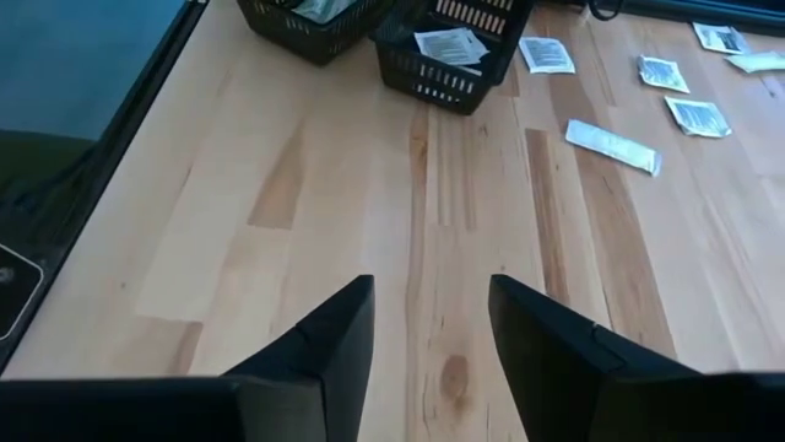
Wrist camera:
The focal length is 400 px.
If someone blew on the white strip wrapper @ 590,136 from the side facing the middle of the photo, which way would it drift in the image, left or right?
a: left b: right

b

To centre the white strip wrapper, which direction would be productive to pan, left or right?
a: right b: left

a

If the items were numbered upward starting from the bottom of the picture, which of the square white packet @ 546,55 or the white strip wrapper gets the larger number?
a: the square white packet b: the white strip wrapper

a

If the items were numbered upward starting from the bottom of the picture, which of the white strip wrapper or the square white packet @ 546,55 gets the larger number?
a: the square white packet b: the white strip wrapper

a

